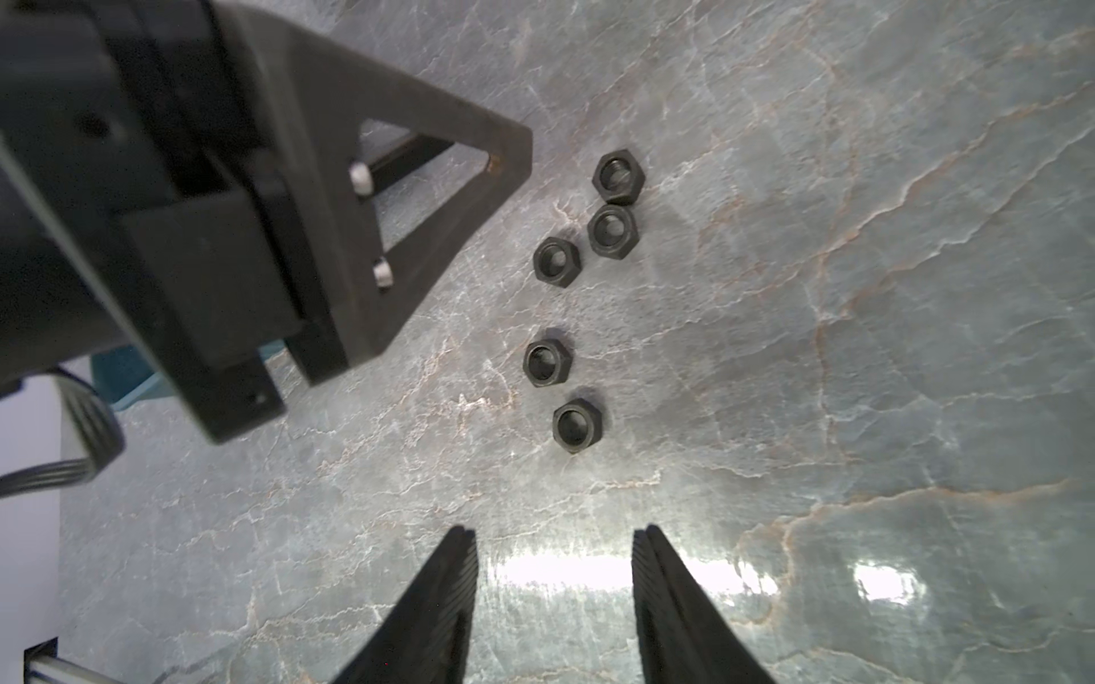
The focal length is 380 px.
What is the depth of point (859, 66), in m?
0.14
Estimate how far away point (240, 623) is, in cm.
29.1
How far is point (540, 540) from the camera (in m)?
0.19
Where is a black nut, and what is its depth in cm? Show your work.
Pixel: (556, 262)
Endpoints: (534, 254), (580, 269)
Apparent size = √((580 - 534)² + (269 - 254)²) = 48 px
Actual size ≈ 2.4 cm
Depth = focal length · actual size / apparent size = 380 · 2.4 / 48 = 19.0 cm
